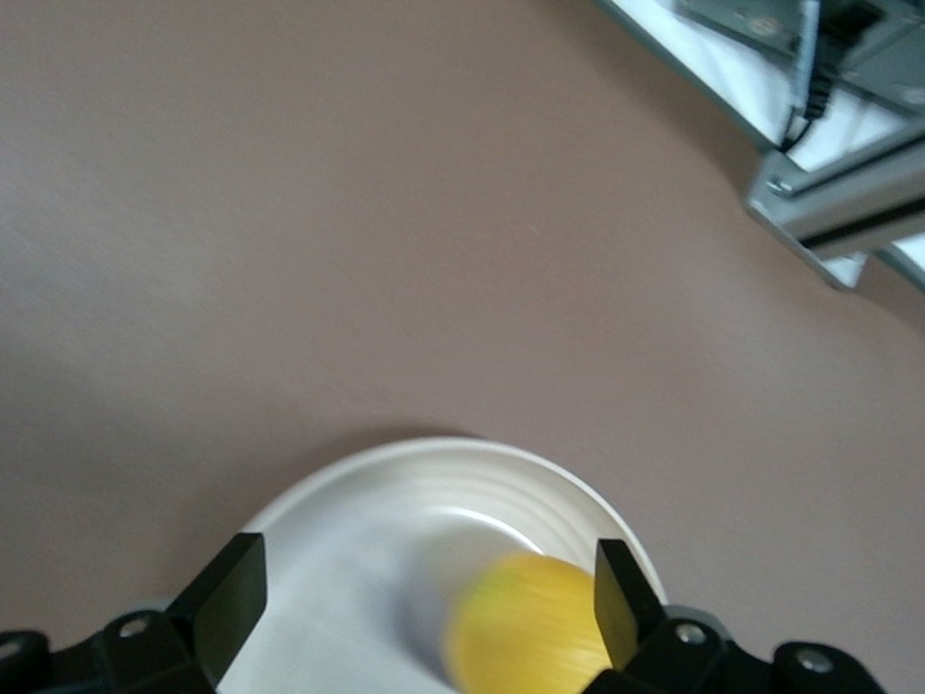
Q1. Determine if the lemon near x=528, y=632 is positioned left of the end effector. Reply YES or NO.
A1. NO.

Q2. Lateral offset, tool tip to the plate near x=362, y=513? No need to be exact.
A2. Left: 1 inch.

Q3. From the fingertips, how far forward (along the gripper axis) is the plate near x=362, y=513? No need to be exact.
A3. 2 inches.

